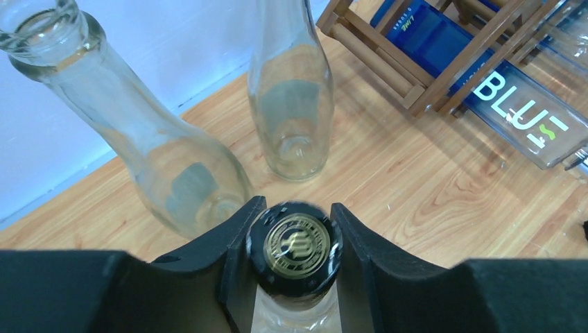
Relative to where the black cap seen at (295, 238) is, is the bottle seen at (288, 76) closer to the lens or farther from it?
farther
Answer up or down. In the frame, which way is the bottle seen at (288, 76) from the black cap seen at (295, 238)?
up
